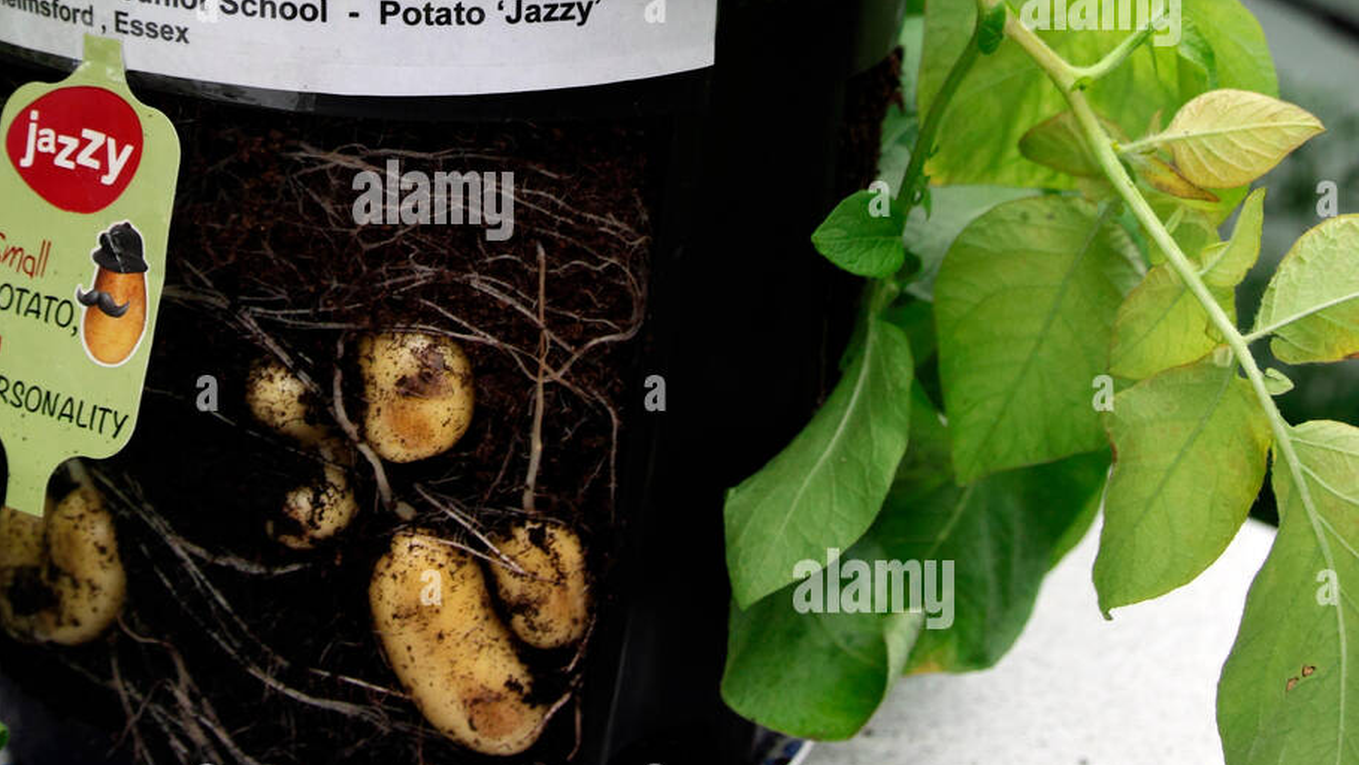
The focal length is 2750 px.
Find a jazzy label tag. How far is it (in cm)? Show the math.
Position in the image: (66, 271)
Opposite edges: (33, 511), (99, 39)
Size in pixels = sqrt((99 - 33)^2 + (511 - 39)^2) = 477 px
Actual size ≈ 12.5 cm
Distance from the camera = focal length * actual size / size in pixels = 2750 * 12.5 / 477 = 72.1 cm
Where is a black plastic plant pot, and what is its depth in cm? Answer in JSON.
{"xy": [423, 308], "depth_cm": 70.3}
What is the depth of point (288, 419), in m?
0.713
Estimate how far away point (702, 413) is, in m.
0.757
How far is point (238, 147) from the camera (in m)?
0.695
